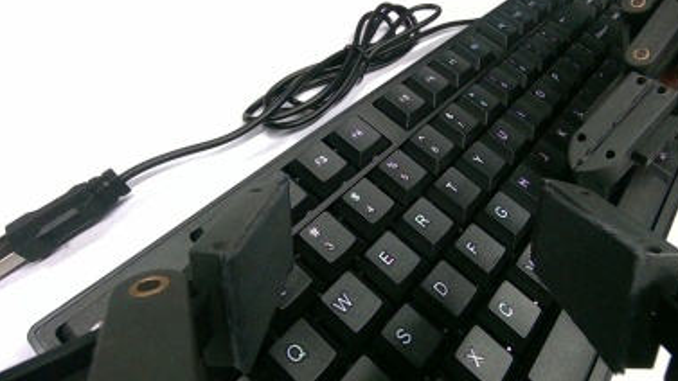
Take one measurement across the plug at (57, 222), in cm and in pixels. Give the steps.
Real size ≈ 1.3 cm
Endpoints: (47, 205), (67, 239)
Size in pixels = sqrt((67 - 47)^2 + (239 - 205)^2) = 39 px
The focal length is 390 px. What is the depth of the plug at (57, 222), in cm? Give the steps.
Distance from the camera = focal length * real size / size in pixels = 390 * 1.3 / 39 = 13.0 cm
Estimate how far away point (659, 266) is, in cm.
6.4
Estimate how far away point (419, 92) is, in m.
0.170
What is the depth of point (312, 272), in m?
0.118
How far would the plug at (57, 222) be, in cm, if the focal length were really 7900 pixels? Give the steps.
Distance from the camera = focal length * real size / size in pixels = 7900 * 1.3 / 39 = 263.3 cm
